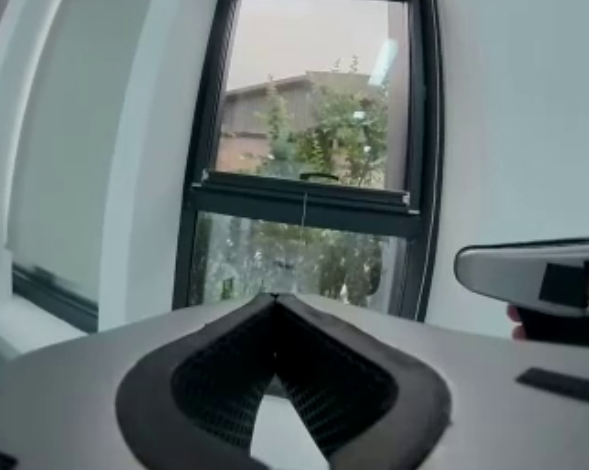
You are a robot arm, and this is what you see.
Q1. distance camera the surface at (96, 200)
A1. 31.9 inches

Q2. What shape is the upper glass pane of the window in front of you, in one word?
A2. Rectangular

Q3. How do the surface at (483, 282) and the point located at (275, 302) compare, which is closer to the camera?
A3. The point located at (275, 302)

Q4. How far is the surface at (377, 213) from where the picture was taken?
A4. 32.3 inches

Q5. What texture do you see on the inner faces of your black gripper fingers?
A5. They are covered in a fine grid of small ridges or bumps.

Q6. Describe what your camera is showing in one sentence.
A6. Past my black gripper fingers there is a pale surface and a tall dark-framed window looking out on green foliage and a building, with a grey and black object held by someone's fingers on the right.

